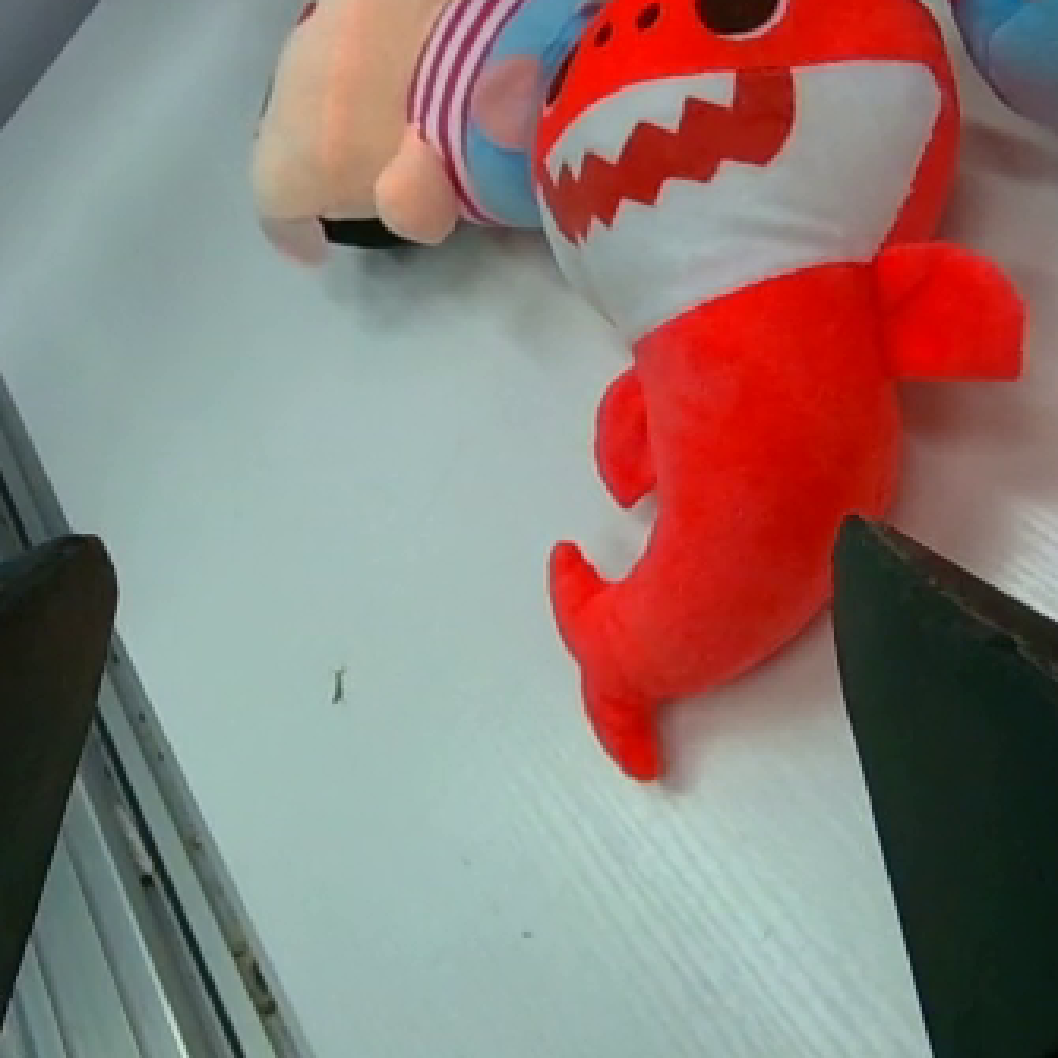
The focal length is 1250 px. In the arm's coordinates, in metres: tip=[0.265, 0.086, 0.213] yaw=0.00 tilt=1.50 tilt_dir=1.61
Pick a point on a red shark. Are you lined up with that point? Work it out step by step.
Red shark: at (746, 131)
Where the gripper would land, going straight down: (972, 883)
Error right in the image ≈ 0.010 m (measured parallel to the ground, though from here the point appears left of the landing spot)
Error up in the image ≈ 0.151 m
Image right, in the arm's axes = (cos(yaw), sin(yaw)) = (cos(0.00), sin(0.00)) = (1.000, 0.000)
Image up, in the arm's axes = (-sin(yaw), cos(yaw)) = (0.000, 1.000)
Move = error right * image right + error up * image up = 0.010 * (1.000, 0.000) + 0.151 * (0.000, 1.000) = (0.010, 0.151) m
New position = tip + move = (0.265, 0.086) + (0.010, 0.151) = (0.275, 0.237) m
Distance to move = sqrt(0.010^2 + 0.151^2) = 0.151 m
Lined up (within 0.02 m)? 0.151 >= 0.02, so no
